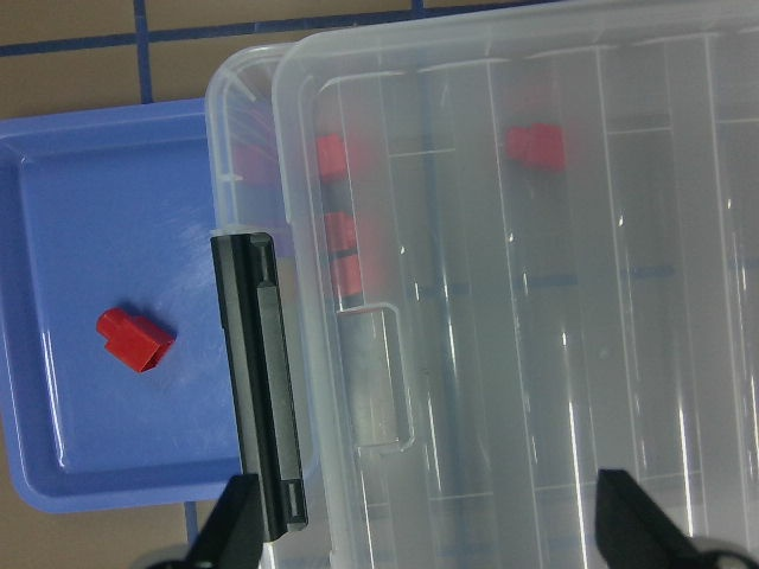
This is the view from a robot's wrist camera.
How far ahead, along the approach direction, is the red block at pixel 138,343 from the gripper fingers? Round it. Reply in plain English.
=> Measured along the approach axis, the fingertips are short of the red block at pixel 138,343 by 11 inches.
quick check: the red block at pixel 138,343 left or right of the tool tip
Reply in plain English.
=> Relative to the end effector, the red block at pixel 138,343 falls on the left.
